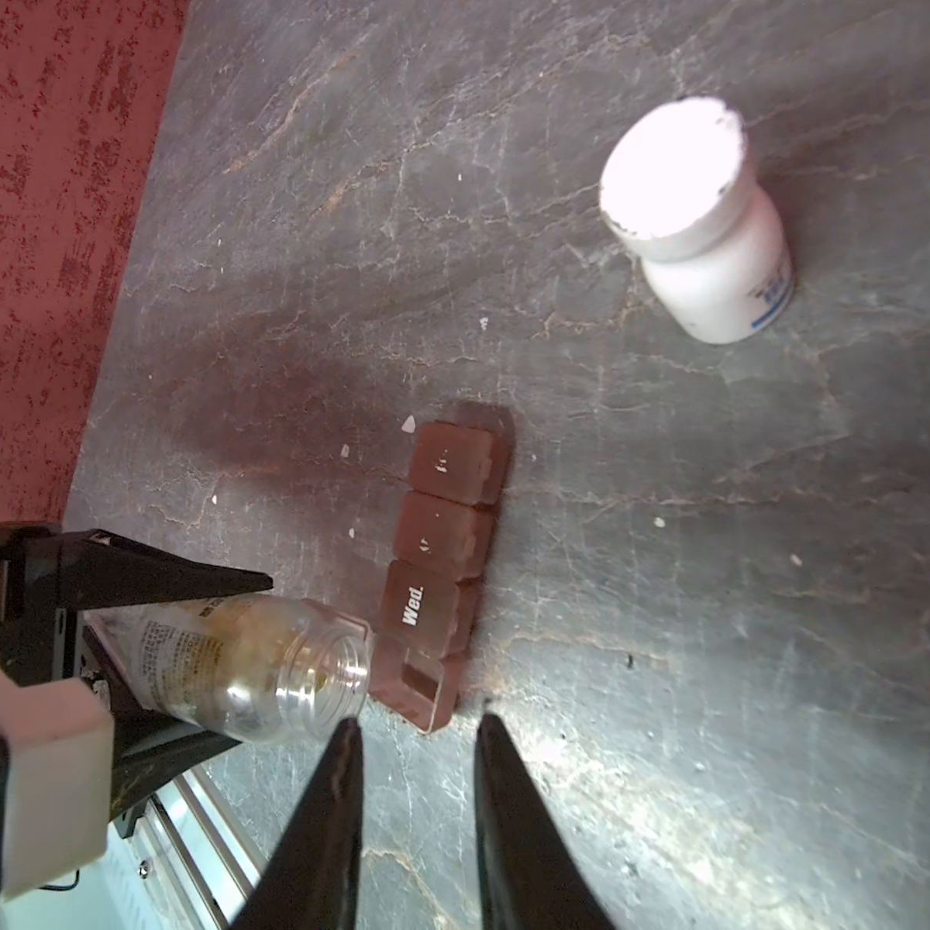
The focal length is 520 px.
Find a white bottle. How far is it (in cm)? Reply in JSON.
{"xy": [685, 204], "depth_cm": 11.7}
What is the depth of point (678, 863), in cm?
15.9
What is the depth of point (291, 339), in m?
0.349
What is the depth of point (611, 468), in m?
0.193
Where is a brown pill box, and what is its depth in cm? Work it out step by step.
Pixel: (457, 466)
Endpoints: (452, 500), (466, 427)
Apparent size = sqrt((466 - 452)**2 + (500 - 427)**2) = 74 px
Real size ~ 2.8 cm
Distance from the camera = focal length * real size / apparent size = 520 * 2.8 / 74 = 19.7 cm
